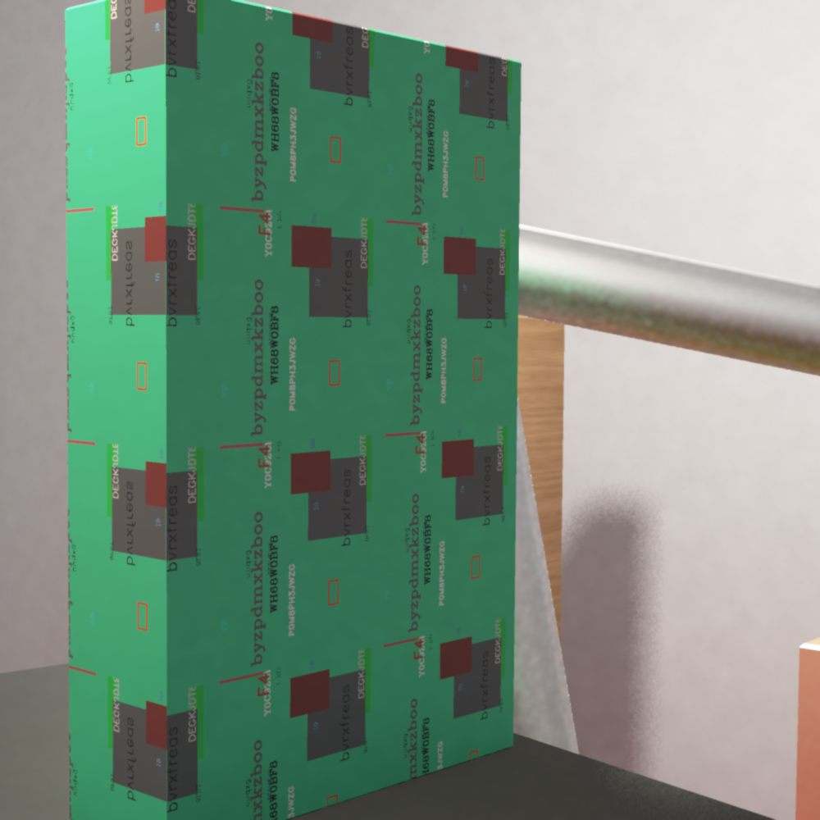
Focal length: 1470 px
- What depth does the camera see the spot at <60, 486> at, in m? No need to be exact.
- Approx. 4.4 m
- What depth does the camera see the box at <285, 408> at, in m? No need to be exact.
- Approx. 0.5 m
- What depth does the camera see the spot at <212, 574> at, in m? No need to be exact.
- Approx. 0.5 m
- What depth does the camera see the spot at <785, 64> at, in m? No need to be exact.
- Approx. 3.0 m
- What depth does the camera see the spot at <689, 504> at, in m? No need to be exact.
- Approx. 3.2 m
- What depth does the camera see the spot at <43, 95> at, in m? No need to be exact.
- Approx. 4.4 m
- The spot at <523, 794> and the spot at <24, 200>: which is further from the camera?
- The spot at <24, 200>
